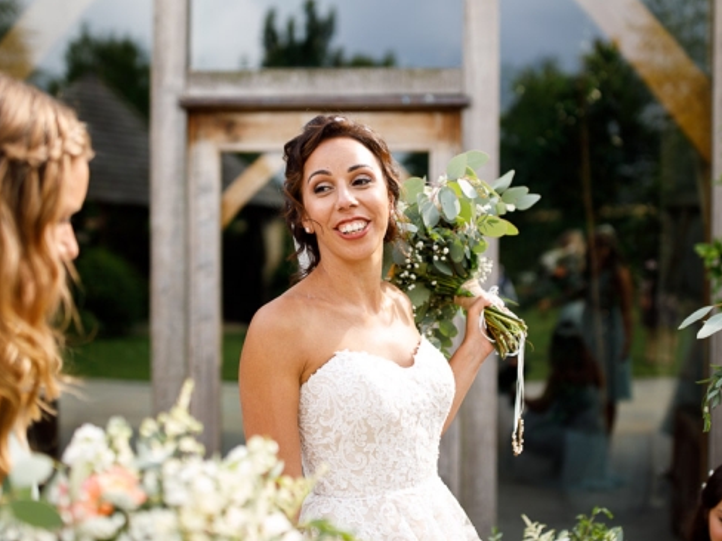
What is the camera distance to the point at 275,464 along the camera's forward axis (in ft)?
5.16

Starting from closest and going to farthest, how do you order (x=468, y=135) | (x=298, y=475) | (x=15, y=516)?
(x=15, y=516)
(x=298, y=475)
(x=468, y=135)

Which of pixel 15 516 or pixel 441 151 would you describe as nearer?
pixel 15 516

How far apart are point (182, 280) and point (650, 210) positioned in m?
2.28

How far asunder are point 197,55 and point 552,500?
8.99ft

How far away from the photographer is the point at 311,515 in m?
2.44

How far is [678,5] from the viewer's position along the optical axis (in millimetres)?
4328

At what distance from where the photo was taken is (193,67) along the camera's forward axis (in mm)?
4343

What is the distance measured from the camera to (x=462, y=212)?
2798 mm

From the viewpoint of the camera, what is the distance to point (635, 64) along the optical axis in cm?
439

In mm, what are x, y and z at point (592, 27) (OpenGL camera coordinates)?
(1126, 1183, -4411)

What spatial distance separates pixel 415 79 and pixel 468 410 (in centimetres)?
156

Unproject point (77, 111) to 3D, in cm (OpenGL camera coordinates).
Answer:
(-143, 81, -471)

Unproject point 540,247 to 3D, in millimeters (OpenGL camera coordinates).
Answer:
(889, 113, -4494)

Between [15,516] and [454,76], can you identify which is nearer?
[15,516]

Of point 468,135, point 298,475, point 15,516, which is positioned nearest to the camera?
point 15,516

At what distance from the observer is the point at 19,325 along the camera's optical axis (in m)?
1.61

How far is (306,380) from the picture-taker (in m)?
2.41

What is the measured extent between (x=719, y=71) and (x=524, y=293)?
137 centimetres

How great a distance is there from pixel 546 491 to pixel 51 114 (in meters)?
3.45

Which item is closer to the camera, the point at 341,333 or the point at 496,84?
the point at 341,333

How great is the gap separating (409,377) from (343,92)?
2173mm

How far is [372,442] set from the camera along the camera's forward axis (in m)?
2.42
